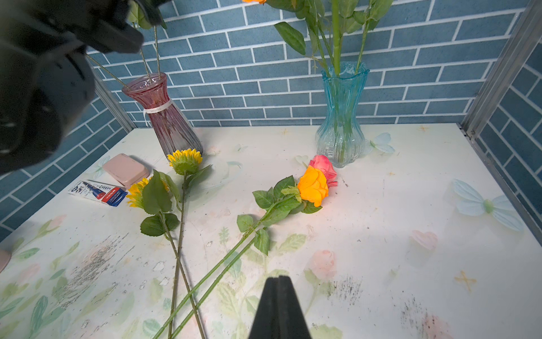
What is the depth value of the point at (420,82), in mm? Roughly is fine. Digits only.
491

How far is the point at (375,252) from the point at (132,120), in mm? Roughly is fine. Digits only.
971

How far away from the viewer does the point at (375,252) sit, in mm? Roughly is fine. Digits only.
323

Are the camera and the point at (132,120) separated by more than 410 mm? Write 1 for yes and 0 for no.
1

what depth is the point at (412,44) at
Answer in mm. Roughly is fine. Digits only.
443

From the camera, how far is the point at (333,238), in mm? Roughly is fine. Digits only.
351

